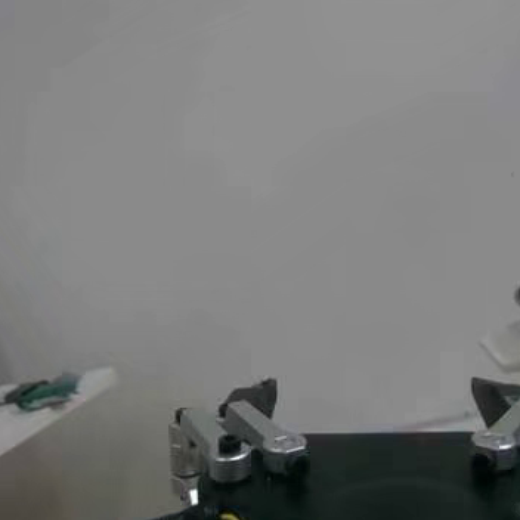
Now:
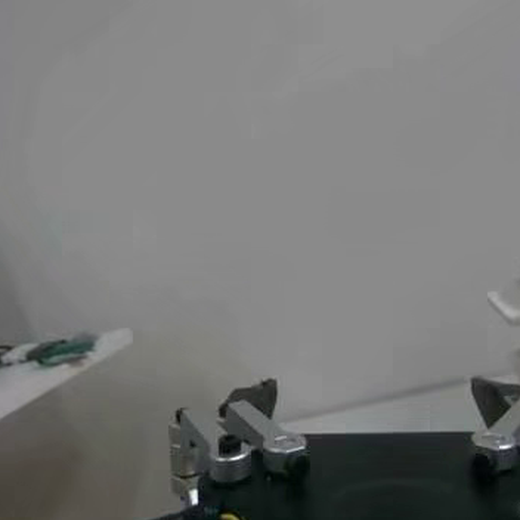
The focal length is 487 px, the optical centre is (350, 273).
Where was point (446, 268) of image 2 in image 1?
[435, 306]
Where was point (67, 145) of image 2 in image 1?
[54, 181]
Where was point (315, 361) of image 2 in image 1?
[303, 399]
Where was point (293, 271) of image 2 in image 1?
[281, 308]
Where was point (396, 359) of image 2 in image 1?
[385, 397]
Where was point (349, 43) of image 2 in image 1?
[339, 86]
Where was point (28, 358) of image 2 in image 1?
[7, 400]
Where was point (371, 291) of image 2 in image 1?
[360, 329]
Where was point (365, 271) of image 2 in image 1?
[354, 308]
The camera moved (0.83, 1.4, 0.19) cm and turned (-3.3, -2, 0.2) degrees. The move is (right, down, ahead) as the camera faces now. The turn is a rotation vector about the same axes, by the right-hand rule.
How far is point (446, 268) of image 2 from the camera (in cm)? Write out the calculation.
In image 1: (435, 306)
Lens distortion: small
With the camera's turn undone = (435, 306) rotated by (3.3, 2, -0.2) degrees = (452, 278)
Disparity in y = 278 - 268 = 10 px
Pixels from centre = 278 - 273 = 5 px
Depth = (focal length · move down - pixels from centre · move ahead) / disparity = (487 · 1.4 - 5 · 0.19) / 10 = (681.8 - 0.95) / 10 = 680.85 / 10 = 68.1 cm
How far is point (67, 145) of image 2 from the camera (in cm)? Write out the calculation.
In image 1: (54, 181)
Lens distortion: small
With the camera's turn undone = (54, 181) rotated by (3.3, 2, -0.2) degrees = (73, 155)
Disparity in y = 155 - 145 = 10 px
Pixels from centre = 155 - 273 = -118 px
Depth = (focal length · move down - pixels from centre · move ahead) / disparity = (487 · 1.4 - (-118) · 0.19) / 10 = (681.8 - (-22.42)) / 10 = 704.22 / 10 = 70.4 cm
